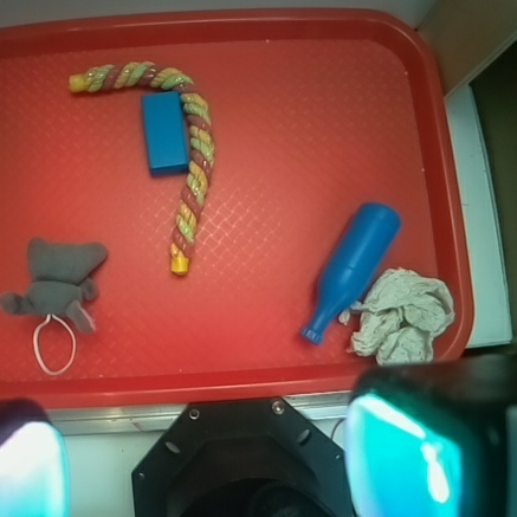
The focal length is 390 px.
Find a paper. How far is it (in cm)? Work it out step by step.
Location: (402, 314)
Endpoints: (361, 301), (441, 335)
Span in the image = √((441 − 361)² + (335 − 301)²) = 87 px
Actual span ≈ 6.1 cm
Distance from the camera = focal length × actual span / span in the image = 390 × 6.1 / 87 = 27.3 cm
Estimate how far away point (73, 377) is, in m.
0.29
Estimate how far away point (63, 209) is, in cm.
29.9
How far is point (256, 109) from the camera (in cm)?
30.8
